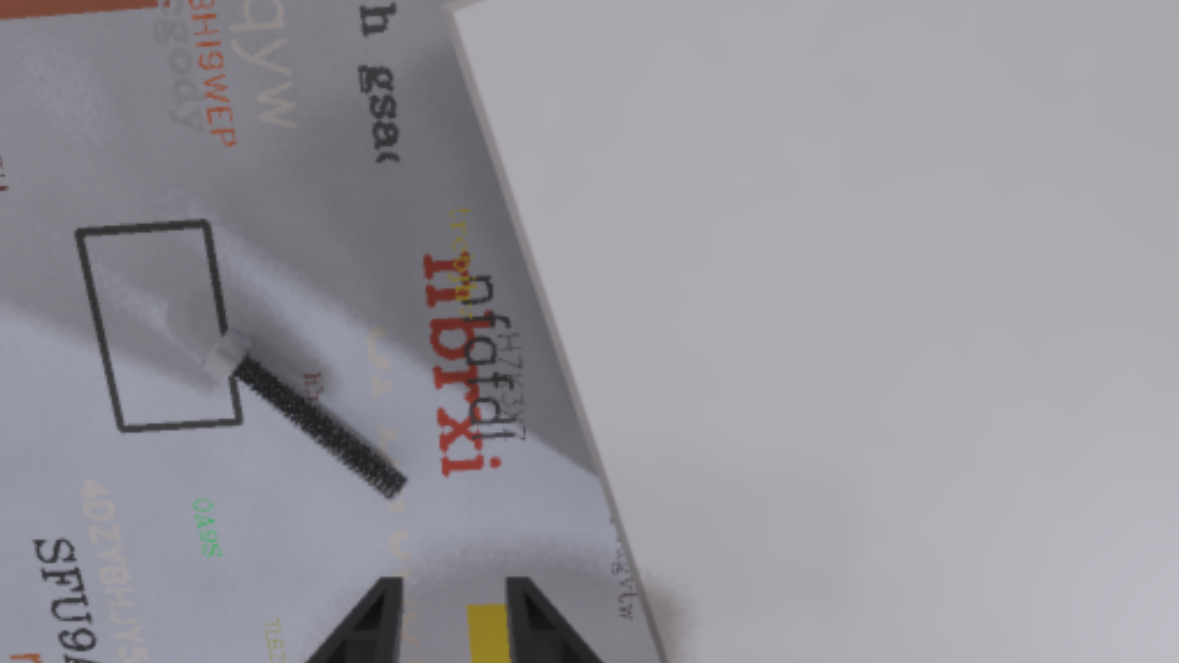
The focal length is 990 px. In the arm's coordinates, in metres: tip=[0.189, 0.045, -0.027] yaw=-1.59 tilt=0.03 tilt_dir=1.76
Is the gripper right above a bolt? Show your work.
Bolt: at (301, 412)
Spot straight below the gripper: (459, 497)
Gap right in the picture: about -0.027 m
Gap up in the picture: about 0.018 m
Picture right, in the arm's axes = (cos(yaw), sin(yaw)) = (cos(-1.59), sin(-1.59)) = (-0.019, -1.000)
Picture up, in the arm's axes = (-sin(yaw), cos(yaw)) = (1.000, -0.019)
Move = gap right * picture right + gap up * picture up = -0.027 * (-0.019, -1.000) + 0.018 * (1.000, -0.019) = (0.019, 0.027) m
New position = tip + move = (0.189, 0.045) + (0.019, 0.027) = (0.208, 0.072) m
Length of the move = sqrt(0.019^2 + 0.027^2) = 0.033 m
Lined up (within 0.02 m)? 0.033 >= 0.02, so no
